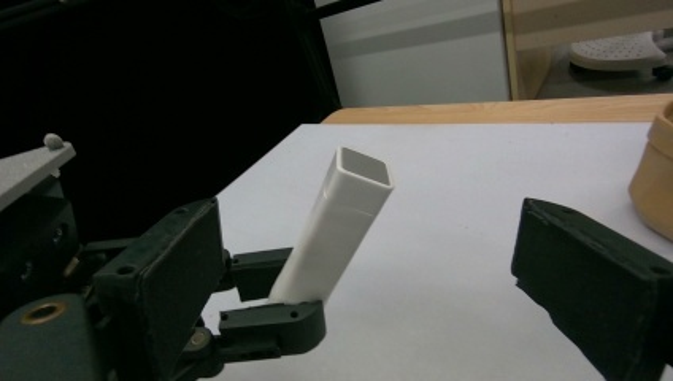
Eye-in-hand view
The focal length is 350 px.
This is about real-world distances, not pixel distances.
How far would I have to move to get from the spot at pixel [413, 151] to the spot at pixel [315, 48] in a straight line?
1.231 metres or so.

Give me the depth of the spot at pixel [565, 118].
Depth: 0.398 metres.

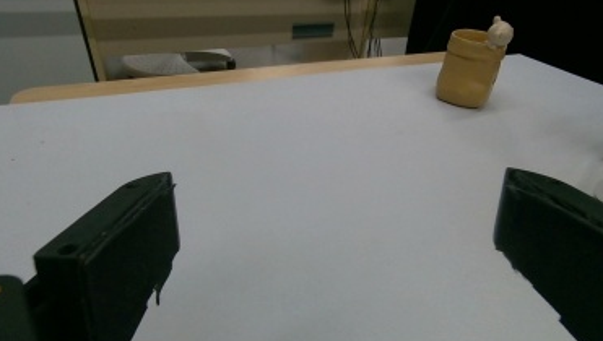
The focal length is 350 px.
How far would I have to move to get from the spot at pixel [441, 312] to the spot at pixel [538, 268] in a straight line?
0.142 metres or so.

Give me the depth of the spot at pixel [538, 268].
Depth: 0.079 metres.

